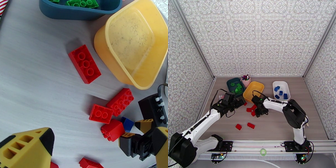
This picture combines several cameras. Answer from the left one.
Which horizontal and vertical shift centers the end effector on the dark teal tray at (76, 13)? left by 3.8 cm, up by 10.7 cm
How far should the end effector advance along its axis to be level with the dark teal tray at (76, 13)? around 13.2 cm
